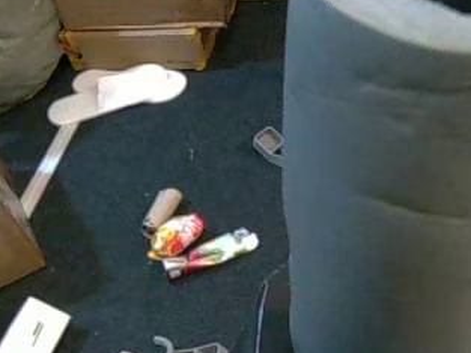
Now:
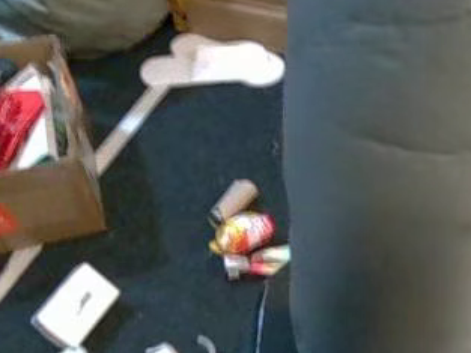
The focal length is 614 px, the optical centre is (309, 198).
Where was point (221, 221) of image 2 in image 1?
[154, 230]
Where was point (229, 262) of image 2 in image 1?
[168, 264]
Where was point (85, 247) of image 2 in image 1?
[28, 284]
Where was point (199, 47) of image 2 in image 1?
[100, 80]
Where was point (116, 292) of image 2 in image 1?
[67, 317]
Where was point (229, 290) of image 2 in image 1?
[175, 290]
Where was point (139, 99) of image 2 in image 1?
[53, 141]
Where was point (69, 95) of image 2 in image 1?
out of view
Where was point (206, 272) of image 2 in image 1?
[150, 279]
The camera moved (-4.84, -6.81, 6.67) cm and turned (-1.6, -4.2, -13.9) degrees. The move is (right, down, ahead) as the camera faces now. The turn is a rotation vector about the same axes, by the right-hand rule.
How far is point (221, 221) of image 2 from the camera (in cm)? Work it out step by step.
Match in image 1: (154, 230)
Lens distortion: small
With the camera's turn undone = (154, 230) rotated by (1.6, 4.2, 13.9) degrees = (200, 180)
Parallax in y = 180 - 221 = -41 px
Pixels from centre = 180 - 198 = -18 px
Depth = (focal length · move down - pixels from centre · move ahead) / parallax = (614 · (-6.81) - (-18) · 6.67) / (-41) = (-4181.34 - (-120.06)) / (-41) = -4061.28 / (-41) = 99.1 cm
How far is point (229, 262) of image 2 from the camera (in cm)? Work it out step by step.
Match in image 1: (168, 264)
Lens distortion: small
With the camera's turn undone = (168, 264) rotated by (1.6, 4.2, 13.9) degrees = (205, 216)
Parallax in y = 216 - 262 = -46 px
Pixels from centre = 216 - 198 = 18 px
Depth = (focal length · move down - pixels from centre · move ahead) / parallax = (614 · (-6.81) - 18 · 6.67) / (-46) = (-4181.34 - 120.06) / (-46) = -4301.4 / (-46) = 93.5 cm
